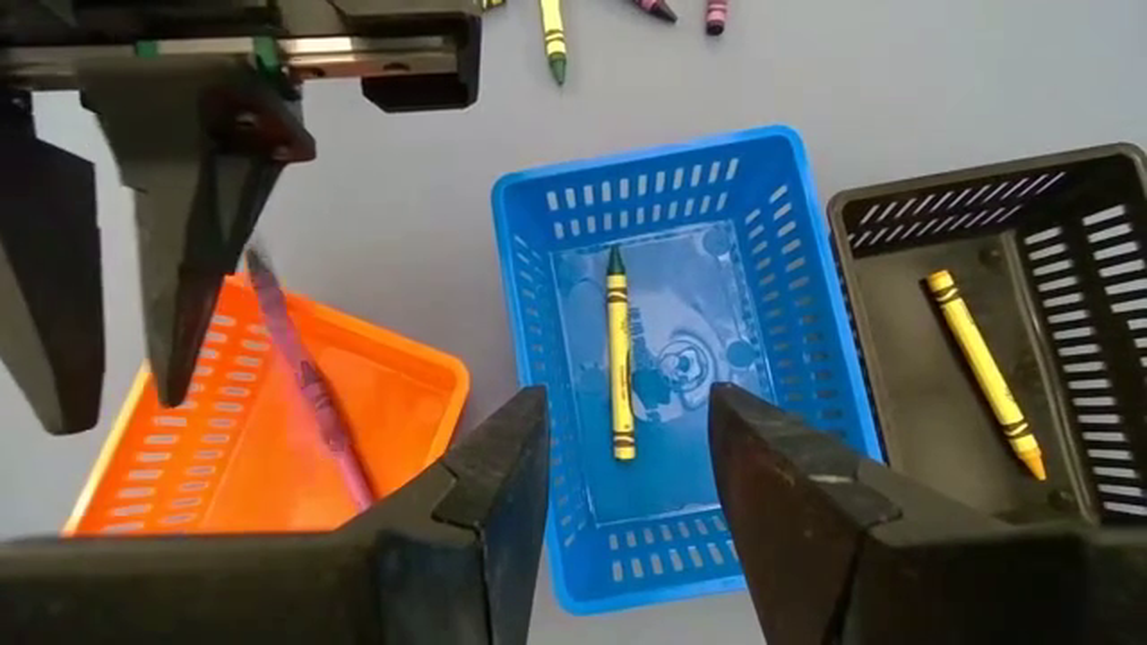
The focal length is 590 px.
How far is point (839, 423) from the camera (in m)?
0.206
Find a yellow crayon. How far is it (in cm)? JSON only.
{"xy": [617, 366], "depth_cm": 24.6}
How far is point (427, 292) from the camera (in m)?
0.265
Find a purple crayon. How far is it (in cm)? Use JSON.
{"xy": [309, 387], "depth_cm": 25.1}
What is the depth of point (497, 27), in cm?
28.2
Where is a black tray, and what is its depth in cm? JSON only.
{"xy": [1076, 269], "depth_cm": 22.9}
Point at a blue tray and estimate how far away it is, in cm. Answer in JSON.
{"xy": [787, 269], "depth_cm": 22.6}
